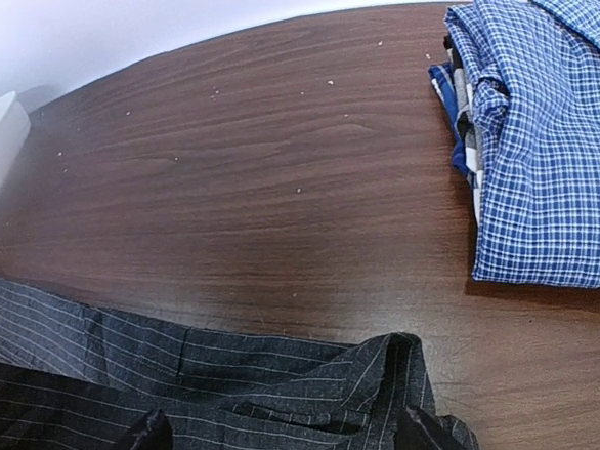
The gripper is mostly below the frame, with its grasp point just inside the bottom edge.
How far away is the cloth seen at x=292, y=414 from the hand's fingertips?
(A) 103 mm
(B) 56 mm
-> A
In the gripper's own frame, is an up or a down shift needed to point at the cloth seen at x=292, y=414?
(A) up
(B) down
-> B
